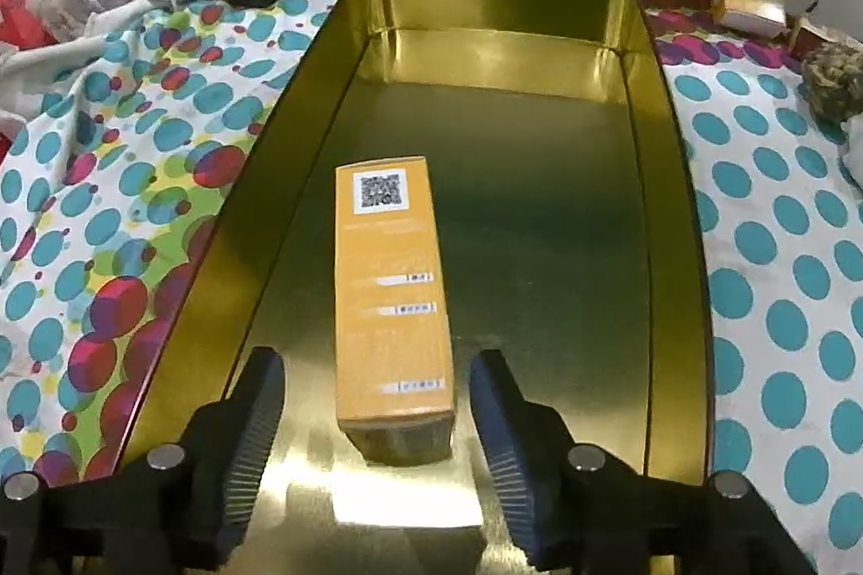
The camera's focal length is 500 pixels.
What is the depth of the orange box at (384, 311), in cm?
13.4
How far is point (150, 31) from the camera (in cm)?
35.1
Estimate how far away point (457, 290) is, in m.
0.19
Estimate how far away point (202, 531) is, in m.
0.06
